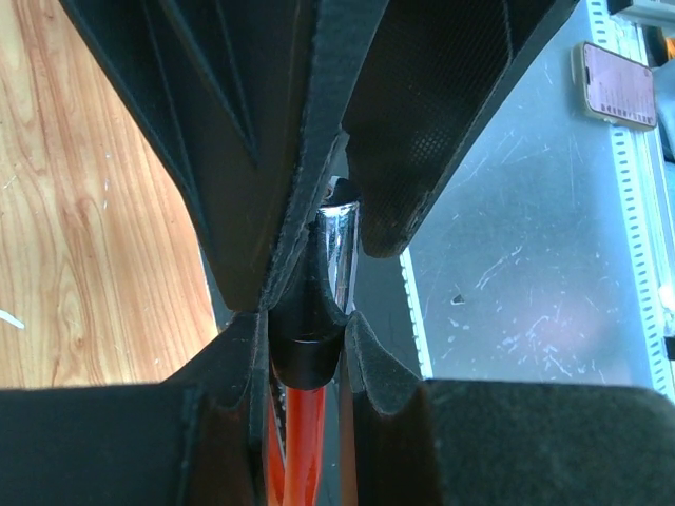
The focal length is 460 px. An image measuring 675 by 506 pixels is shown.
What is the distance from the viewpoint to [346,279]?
0.119m

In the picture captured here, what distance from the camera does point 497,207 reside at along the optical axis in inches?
16.45

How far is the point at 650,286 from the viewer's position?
1.848 feet

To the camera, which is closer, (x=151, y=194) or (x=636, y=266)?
(x=151, y=194)

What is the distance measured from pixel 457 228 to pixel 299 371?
0.291m

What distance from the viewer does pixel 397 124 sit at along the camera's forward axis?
0.118 metres

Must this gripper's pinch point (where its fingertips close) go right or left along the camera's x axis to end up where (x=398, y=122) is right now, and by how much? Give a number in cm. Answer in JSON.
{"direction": "right", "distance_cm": 2.3}

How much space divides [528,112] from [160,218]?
370 millimetres

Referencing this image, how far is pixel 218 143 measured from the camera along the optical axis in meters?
0.083

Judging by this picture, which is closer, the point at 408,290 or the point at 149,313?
the point at 149,313

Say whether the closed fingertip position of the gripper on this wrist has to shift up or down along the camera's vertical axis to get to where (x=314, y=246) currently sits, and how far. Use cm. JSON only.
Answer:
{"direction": "up", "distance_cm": 2.2}

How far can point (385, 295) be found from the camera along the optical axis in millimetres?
341

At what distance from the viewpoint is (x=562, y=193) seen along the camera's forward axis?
1.565ft

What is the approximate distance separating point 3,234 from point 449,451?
25.5 cm

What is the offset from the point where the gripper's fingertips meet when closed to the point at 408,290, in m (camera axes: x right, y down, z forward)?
(0.062, 0.009, 0.205)

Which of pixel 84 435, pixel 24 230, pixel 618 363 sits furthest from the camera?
pixel 618 363

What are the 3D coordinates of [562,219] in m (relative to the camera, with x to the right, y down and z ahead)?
(0.229, -0.034, 0.473)

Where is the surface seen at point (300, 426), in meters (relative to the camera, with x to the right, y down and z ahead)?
(-0.011, 0.050, 0.130)

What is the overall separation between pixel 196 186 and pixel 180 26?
0.032 m

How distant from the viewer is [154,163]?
26.0 centimetres

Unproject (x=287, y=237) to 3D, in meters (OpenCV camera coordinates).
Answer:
(-0.009, -0.003, 0.084)

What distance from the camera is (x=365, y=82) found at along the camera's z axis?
4.69 inches

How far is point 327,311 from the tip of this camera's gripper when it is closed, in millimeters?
31

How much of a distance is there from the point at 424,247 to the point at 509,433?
1.107 feet

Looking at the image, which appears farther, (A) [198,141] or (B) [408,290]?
(B) [408,290]

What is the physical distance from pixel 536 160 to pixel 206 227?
1.416ft

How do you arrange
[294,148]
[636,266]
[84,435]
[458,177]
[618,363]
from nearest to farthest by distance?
[84,435] → [294,148] → [458,177] → [618,363] → [636,266]
